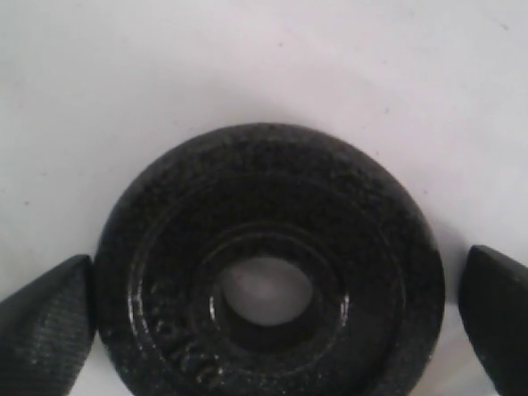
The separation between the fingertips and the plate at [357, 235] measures 3 centimetres.
